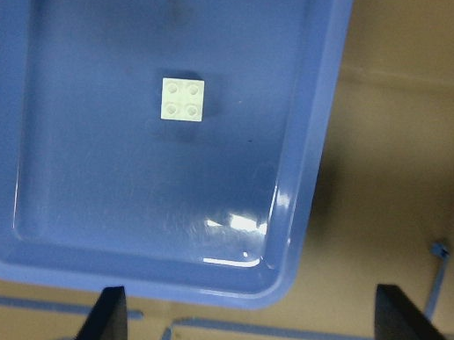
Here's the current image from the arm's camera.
Robot, how far forward along the gripper's axis is the large shallow blue plastic tray at 96,193 from your fingertips?

19.0 cm

Where is the large shallow blue plastic tray at 96,193 left-right relative to the gripper fingers, and how far?

Left by 12.1 cm

